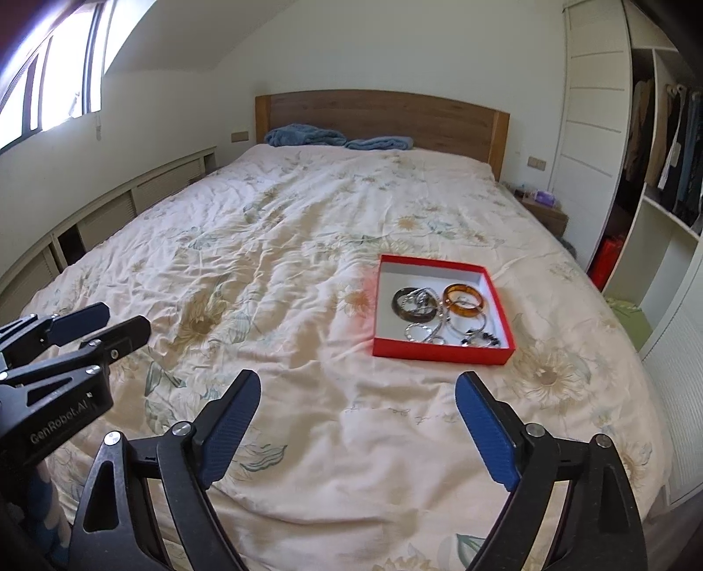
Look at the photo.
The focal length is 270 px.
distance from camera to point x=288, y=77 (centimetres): 144
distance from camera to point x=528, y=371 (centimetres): 34
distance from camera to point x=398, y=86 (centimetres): 142
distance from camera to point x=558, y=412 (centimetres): 28
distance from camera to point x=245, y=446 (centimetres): 23
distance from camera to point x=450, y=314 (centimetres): 43
